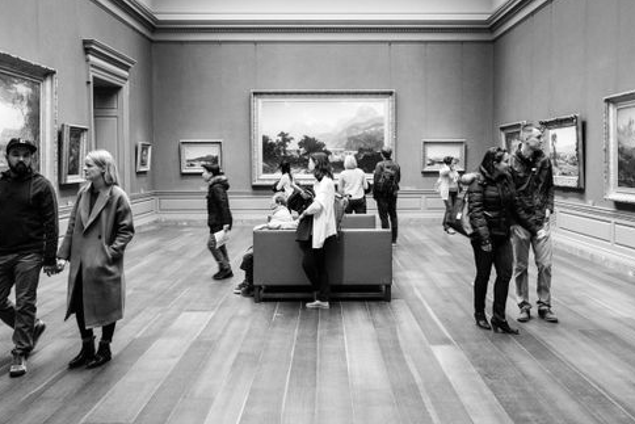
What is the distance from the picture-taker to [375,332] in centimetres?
658

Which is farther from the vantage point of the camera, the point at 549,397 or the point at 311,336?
the point at 311,336

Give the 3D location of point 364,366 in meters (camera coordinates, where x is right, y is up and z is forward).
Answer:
(0.41, -1.37, 5.43)

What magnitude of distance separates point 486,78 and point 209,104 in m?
8.19

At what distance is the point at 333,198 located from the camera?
25.2 ft

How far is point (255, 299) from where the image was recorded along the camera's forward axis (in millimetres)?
8149

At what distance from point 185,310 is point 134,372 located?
233 centimetres

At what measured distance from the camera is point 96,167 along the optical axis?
515cm

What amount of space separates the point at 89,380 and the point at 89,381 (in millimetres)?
33

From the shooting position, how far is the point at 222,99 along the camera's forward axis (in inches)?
711

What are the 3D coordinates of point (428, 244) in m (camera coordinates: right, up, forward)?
(2.46, -0.73, 13.63)

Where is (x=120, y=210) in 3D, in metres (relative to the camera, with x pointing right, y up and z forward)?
(-1.71, 0.01, 5.32)

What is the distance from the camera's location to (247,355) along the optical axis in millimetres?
5806

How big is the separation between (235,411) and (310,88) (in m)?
14.6

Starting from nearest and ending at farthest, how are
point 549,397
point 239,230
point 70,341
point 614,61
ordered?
point 549,397, point 70,341, point 614,61, point 239,230

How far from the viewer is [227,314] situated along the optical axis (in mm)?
7422

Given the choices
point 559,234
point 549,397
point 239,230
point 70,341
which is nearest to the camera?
point 549,397

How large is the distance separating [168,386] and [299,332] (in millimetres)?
1933

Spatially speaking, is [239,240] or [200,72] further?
[200,72]

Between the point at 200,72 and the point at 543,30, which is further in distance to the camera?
the point at 200,72

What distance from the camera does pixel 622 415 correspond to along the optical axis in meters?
4.32

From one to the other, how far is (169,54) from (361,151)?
6291 mm

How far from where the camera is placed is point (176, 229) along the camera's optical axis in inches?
671
